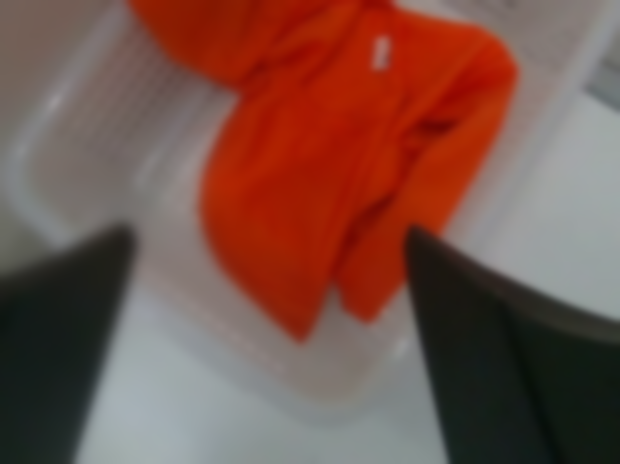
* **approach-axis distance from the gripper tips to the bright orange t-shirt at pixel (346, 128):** 16.1 cm
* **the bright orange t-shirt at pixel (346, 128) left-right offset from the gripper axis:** 4.8 cm right
